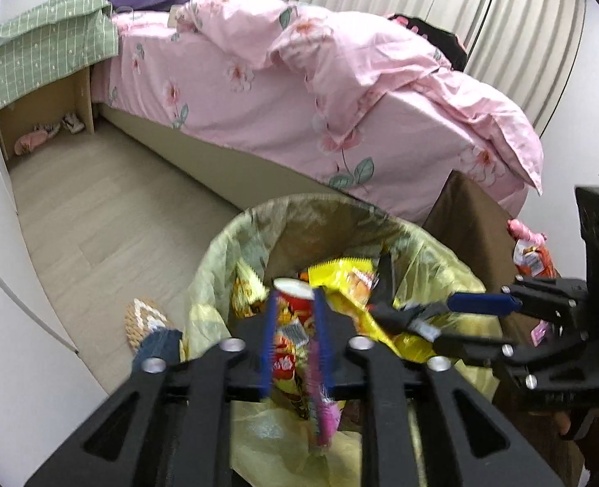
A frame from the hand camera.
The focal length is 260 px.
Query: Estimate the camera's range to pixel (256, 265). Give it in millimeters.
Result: Roughly 187 millimeters.
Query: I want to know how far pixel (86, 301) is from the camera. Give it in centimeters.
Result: Roughly 51.5 centimeters.
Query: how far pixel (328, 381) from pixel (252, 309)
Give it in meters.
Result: Roughly 0.097 meters.
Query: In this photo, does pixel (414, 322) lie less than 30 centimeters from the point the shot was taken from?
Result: Yes.
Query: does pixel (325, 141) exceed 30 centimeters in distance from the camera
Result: Yes.
